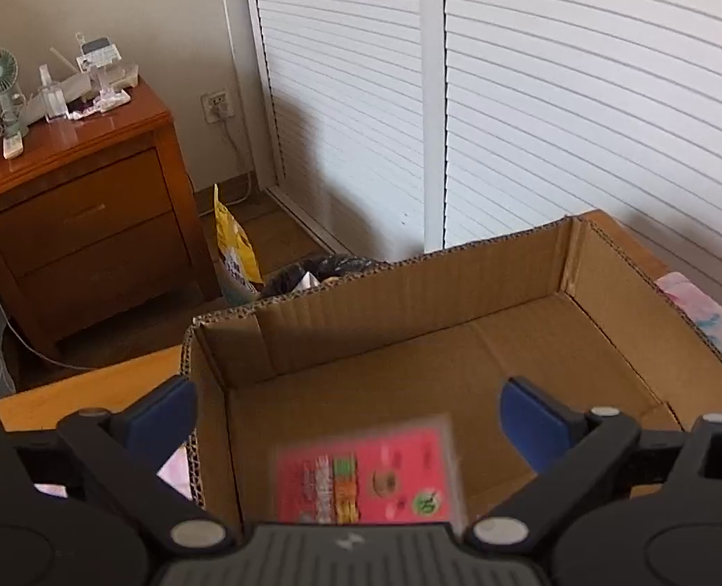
* **the cardboard box near (597, 350) ↔ the spot at (620, 353) distance:** 1.6 cm
* **nearer item, the spot at (524, 11) vs the spot at (545, 377):** the spot at (545, 377)
* **measured depth of the spot at (272, 52):** 118.5 cm
